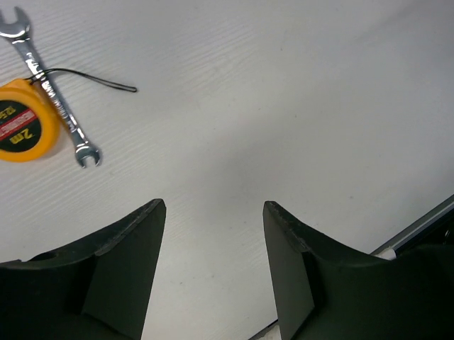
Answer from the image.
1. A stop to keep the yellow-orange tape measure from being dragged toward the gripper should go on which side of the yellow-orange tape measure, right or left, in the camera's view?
right
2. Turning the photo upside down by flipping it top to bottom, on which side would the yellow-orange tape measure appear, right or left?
left
